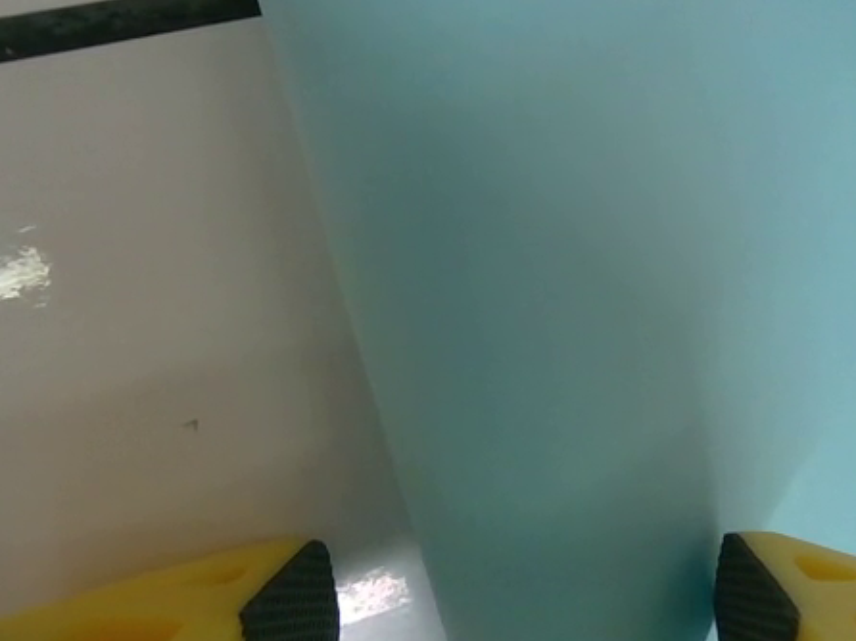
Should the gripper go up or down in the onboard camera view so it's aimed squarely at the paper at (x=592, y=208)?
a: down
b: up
b
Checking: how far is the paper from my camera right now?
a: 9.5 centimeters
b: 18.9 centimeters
a
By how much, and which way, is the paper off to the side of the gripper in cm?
right: 0.9 centimeters
